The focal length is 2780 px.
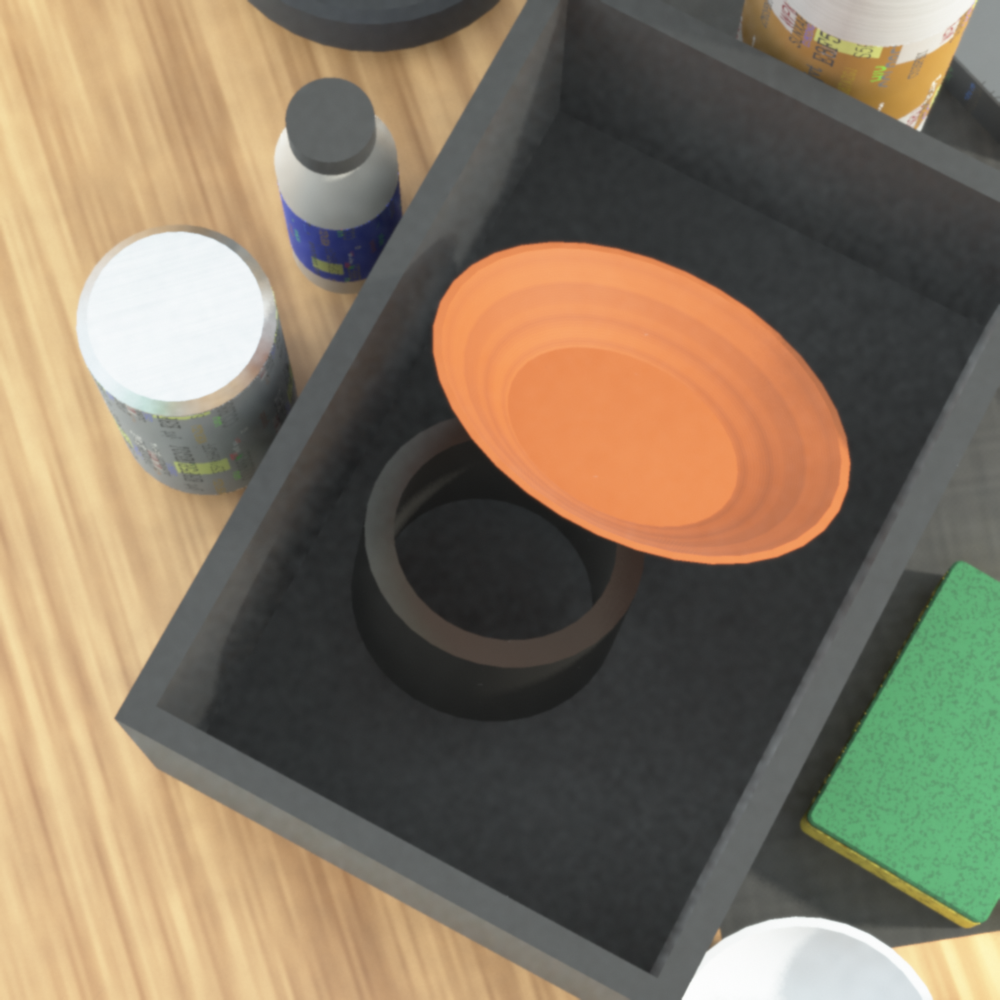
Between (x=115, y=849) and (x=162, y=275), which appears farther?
(x=115, y=849)

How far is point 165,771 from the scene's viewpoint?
99.2 cm

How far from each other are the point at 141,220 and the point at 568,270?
0.635 feet

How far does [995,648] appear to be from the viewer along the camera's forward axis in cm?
98.5

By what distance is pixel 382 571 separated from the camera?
924 mm

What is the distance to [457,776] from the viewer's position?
99.8 centimetres

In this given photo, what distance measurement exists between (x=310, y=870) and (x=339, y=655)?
3.07 inches

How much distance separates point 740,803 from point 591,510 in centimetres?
14.4

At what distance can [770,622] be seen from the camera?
1012mm

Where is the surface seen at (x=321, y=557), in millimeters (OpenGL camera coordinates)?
(-65, -21, -1016)

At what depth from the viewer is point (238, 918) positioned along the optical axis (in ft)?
3.247

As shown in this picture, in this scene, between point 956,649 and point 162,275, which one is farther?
point 956,649

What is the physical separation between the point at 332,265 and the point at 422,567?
0.376 ft

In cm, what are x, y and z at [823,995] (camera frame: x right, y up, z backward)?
(11.4, -17.5, -98.0)

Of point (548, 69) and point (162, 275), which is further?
point (548, 69)

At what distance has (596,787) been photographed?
99.8 cm

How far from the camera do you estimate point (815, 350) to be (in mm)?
1035
